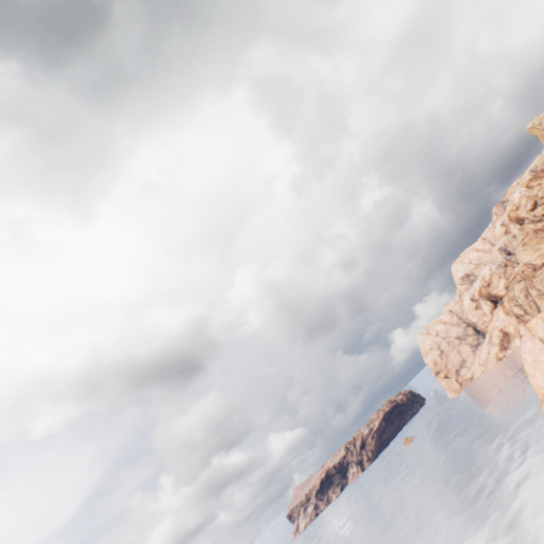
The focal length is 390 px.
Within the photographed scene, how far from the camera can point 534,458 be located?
195 feet

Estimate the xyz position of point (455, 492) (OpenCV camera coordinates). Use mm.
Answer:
(37707, 44686, 75525)

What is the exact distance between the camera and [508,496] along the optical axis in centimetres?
5728

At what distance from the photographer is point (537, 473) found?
55.4 meters

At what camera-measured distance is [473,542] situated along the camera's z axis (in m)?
55.5

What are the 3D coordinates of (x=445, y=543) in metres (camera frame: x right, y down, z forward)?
(29.45, 45.24, 62.46)

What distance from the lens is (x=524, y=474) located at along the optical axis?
58441mm

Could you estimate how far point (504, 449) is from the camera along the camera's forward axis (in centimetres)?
7210

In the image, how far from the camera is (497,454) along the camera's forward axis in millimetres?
73144

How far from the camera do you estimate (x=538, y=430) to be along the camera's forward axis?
6633 centimetres

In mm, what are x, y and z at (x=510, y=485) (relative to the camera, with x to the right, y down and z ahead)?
(38926, 34417, 59238)

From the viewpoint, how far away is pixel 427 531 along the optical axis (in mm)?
72108
